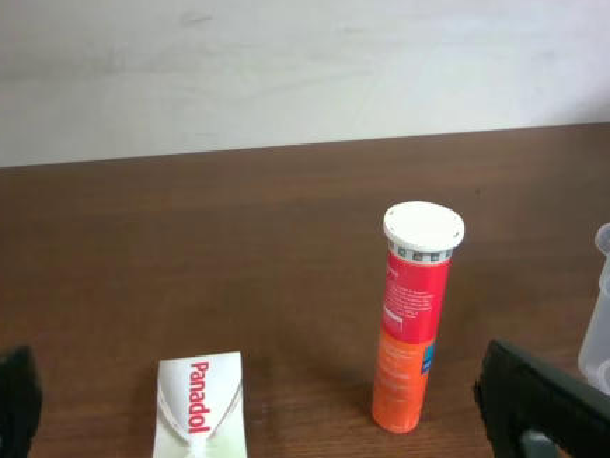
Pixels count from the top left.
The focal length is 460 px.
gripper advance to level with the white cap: 106 mm
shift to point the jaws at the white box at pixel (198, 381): left by 37 mm and down by 134 mm
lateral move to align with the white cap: right by 71 mm
